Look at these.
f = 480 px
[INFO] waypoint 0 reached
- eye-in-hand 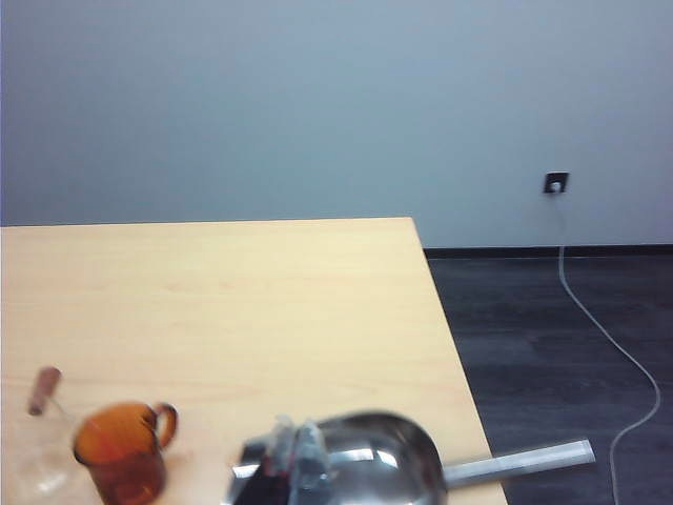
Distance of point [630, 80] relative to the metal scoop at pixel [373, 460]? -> Estimated: 1.88 meters.
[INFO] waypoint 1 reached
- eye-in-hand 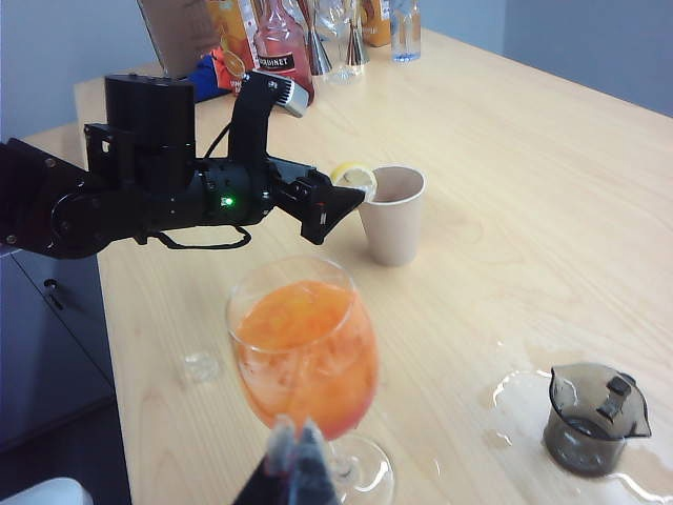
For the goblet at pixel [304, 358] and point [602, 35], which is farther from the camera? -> Point [602, 35] sits farther back.
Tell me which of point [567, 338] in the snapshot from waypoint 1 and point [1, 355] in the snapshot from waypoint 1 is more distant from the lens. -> Point [1, 355] in the snapshot from waypoint 1 is more distant.
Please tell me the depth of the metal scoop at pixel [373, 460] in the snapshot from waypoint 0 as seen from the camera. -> The camera is 0.37 meters from the metal scoop at pixel [373, 460] in the snapshot from waypoint 0.
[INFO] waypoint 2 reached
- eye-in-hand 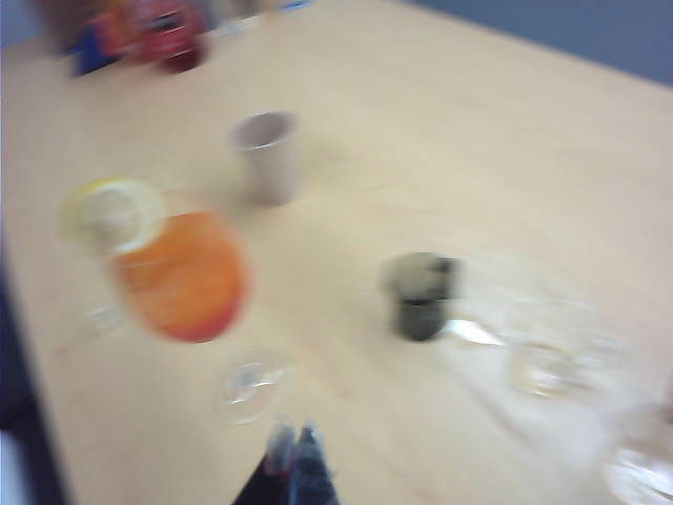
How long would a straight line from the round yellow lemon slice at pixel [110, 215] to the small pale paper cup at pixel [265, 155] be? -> It's about 0.25 meters.
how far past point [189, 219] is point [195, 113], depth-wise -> Approximately 0.48 meters.
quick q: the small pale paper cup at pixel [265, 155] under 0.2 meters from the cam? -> No.
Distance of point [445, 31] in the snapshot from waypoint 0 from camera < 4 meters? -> Yes.
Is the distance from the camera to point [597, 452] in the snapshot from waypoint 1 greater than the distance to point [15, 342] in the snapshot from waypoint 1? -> No.
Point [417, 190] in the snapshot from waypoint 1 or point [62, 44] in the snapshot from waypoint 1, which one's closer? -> Point [417, 190] in the snapshot from waypoint 1, I think.
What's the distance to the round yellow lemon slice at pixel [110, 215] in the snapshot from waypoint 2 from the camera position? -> 0.30 meters from the camera.
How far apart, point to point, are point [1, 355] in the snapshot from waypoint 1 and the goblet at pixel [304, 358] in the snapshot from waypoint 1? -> Somewhere around 1.15 meters.
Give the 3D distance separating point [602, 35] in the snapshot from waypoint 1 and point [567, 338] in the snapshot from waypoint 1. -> 2.00 meters or so.
